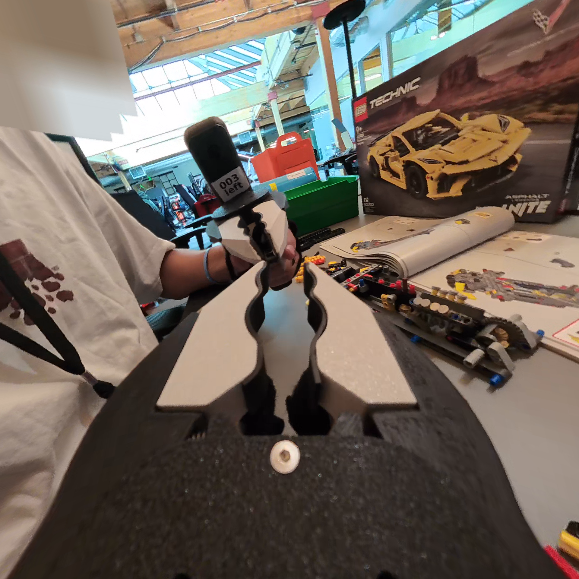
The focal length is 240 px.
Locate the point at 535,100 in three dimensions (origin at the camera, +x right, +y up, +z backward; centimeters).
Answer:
(31.5, 24.2, -31.1)

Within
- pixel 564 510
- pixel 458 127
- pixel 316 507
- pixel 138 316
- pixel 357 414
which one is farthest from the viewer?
pixel 458 127

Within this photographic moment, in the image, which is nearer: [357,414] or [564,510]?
[357,414]

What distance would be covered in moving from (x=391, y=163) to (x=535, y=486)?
1.820 ft

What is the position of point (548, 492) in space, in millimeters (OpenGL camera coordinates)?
(134, -105, -125)

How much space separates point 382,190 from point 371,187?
3.9cm

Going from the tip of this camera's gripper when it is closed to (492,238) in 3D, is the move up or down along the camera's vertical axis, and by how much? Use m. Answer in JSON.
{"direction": "up", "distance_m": 0.058}

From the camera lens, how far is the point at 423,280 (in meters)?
0.312

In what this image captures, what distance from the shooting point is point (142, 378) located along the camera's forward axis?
0.070 m

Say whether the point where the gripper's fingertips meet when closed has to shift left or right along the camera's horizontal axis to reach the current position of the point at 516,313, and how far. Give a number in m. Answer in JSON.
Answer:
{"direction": "right", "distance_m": 0.212}

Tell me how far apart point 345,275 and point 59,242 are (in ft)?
1.143

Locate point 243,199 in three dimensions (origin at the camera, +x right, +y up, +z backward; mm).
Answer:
(-54, 105, -285)

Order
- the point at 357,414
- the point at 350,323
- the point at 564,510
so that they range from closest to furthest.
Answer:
the point at 357,414, the point at 350,323, the point at 564,510

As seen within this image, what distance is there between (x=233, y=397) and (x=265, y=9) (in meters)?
6.037

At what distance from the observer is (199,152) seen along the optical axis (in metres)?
0.248

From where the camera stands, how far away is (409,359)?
0.247 feet

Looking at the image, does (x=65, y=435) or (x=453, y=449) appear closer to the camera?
(x=453, y=449)

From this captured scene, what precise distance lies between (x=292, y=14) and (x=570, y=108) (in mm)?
5851

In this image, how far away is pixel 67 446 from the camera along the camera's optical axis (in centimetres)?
20.3

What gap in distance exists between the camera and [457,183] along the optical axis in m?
0.430

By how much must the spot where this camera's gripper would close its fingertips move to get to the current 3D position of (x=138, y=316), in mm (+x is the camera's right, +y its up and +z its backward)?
(-213, -53, -193)

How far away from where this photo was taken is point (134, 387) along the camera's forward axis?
0.221ft

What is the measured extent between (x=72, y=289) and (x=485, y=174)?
59.5 centimetres

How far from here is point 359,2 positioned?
2162mm

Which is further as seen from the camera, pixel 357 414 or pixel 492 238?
pixel 492 238

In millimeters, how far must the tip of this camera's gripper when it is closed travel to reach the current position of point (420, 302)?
146

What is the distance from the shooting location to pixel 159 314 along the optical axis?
516mm
